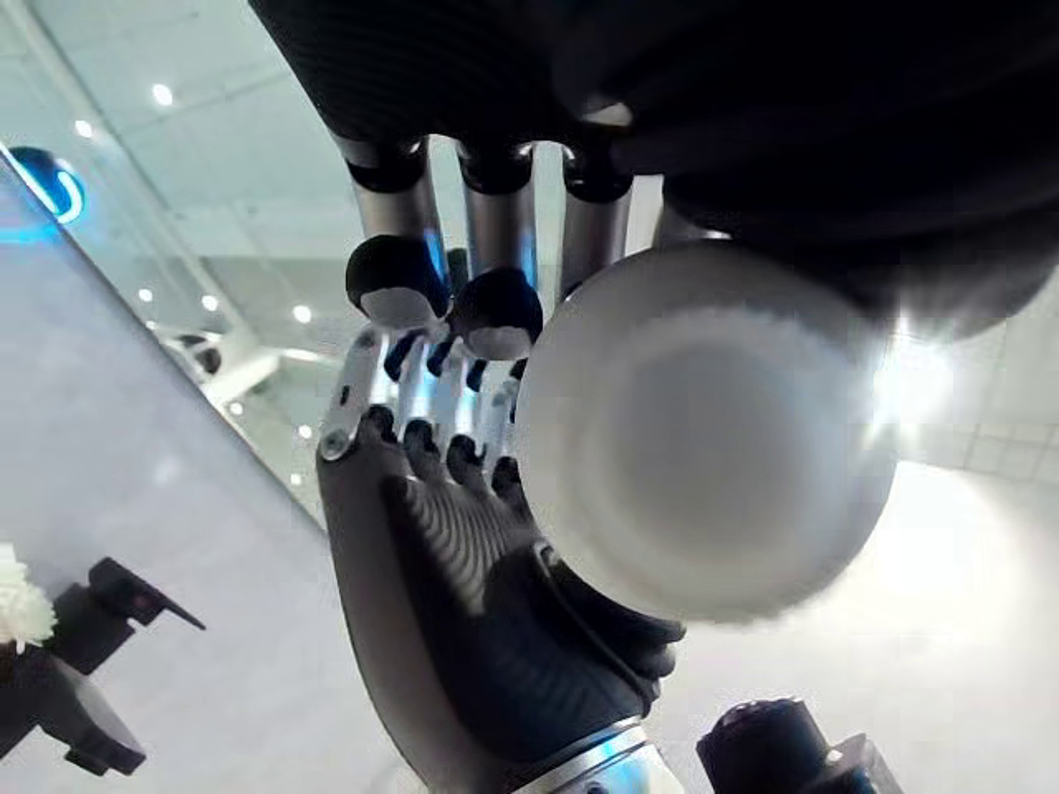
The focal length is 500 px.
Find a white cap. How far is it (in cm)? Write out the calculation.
Location: (707, 463)
Edges: (681, 248), (726, 619)
Size in pixels = √((726 - 681)² + (619 - 248)²) = 374 px
Actual size ≈ 5.2 cm
Depth = focal length · actual size / size in pixels = 500 · 5.2 / 374 = 7.0 cm
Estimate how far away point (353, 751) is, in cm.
55.0
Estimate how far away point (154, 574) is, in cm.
37.4
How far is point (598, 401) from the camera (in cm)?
7.0
